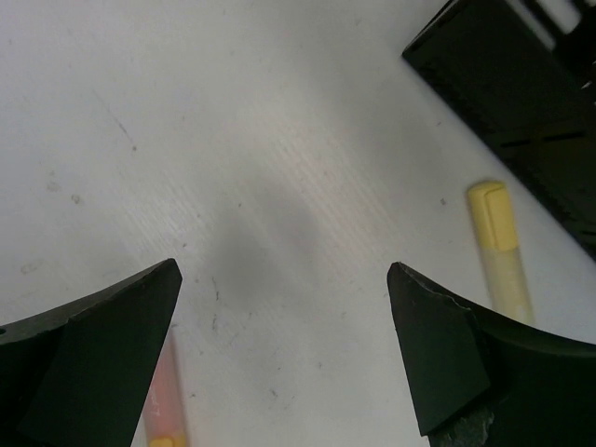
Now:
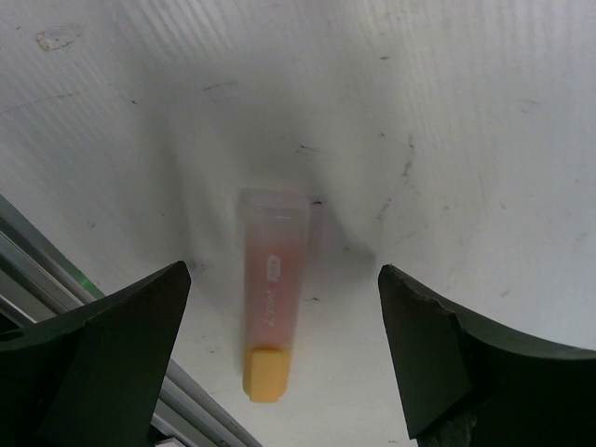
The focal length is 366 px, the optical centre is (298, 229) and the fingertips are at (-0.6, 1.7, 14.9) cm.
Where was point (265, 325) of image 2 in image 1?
[154, 416]
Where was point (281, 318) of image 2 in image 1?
[167, 410]
